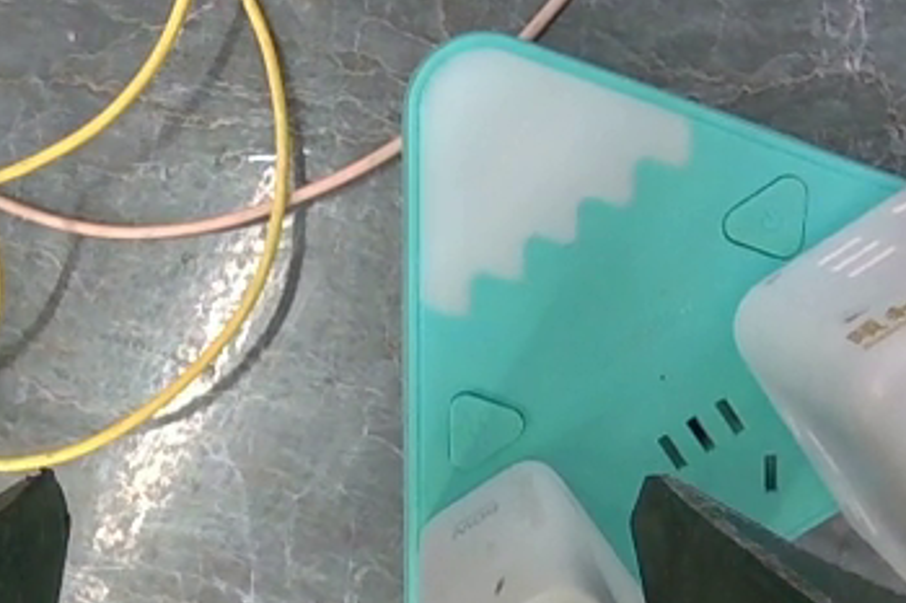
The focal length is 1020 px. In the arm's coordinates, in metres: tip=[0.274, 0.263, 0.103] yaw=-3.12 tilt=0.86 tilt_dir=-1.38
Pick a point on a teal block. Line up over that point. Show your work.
Teal block: pixel (575, 311)
Spot straight below the gripper: (401, 464)
Offset right in the picture ≈ 0.034 m
Offset up in the picture ≈ 0.030 m
Picture right, in the arm's axes = (cos(yaw), sin(yaw)) = (cos(-3.12), sin(-3.12)) = (-1.000, -0.022)
Picture up, in the arm's axes = (-sin(yaw), cos(yaw)) = (0.022, -1.000)
Move = offset right × picture right + offset up × picture up = 0.034 × (-1.000, -0.022) + 0.030 × (0.022, -1.000) = (-0.033, -0.031) m
New position = tip + move = (0.274, 0.263) + (-0.033, -0.031) = (0.241, 0.232) m
Distance to move = √((-0.033)² + (-0.031)²) = 0.045 m
Lined up to begin with (within 0.02 m)? 0.045 ≥ 0.02, so no
